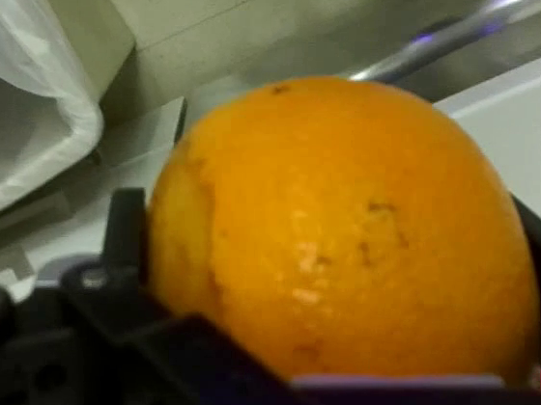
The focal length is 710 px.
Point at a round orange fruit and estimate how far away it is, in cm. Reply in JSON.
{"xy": [338, 246], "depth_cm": 11.6}
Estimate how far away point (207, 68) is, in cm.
130.3
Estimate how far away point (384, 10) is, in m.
1.243
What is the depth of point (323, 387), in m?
0.096
